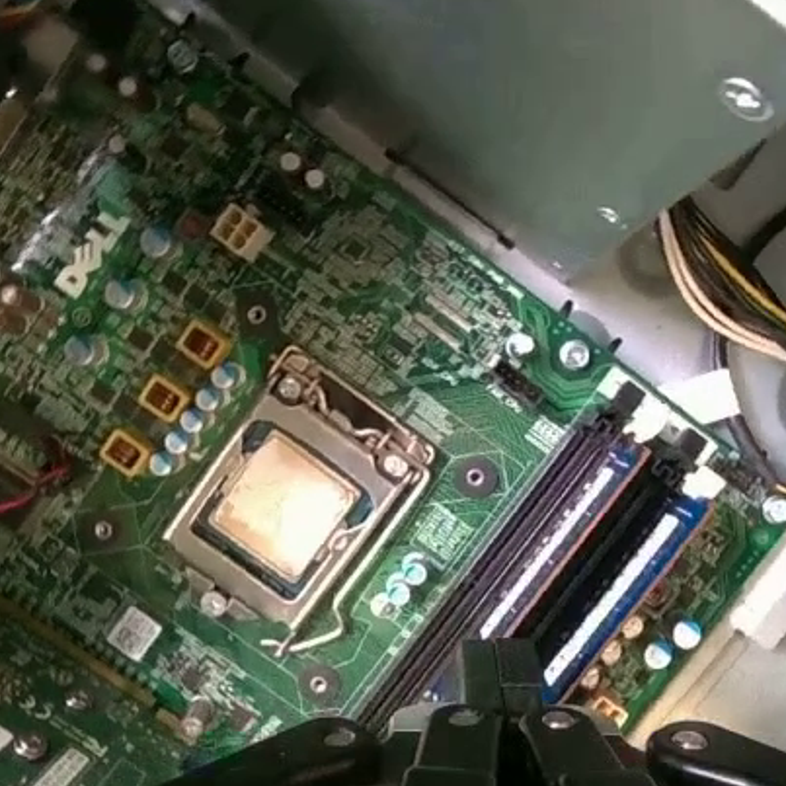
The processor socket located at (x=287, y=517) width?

0.050 m.

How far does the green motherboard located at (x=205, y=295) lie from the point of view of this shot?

0.211 m.

